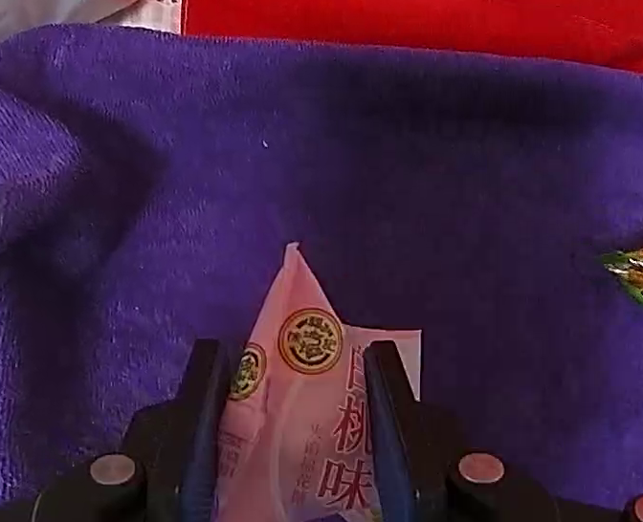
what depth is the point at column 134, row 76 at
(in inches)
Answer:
6.2 inches
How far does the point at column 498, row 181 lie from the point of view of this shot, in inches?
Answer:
8.2 inches
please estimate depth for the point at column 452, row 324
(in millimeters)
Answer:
187 millimeters
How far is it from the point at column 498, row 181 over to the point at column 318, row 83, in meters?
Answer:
0.079 meters
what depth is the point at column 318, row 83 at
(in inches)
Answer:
7.0 inches
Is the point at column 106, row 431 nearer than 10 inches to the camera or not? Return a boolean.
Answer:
true
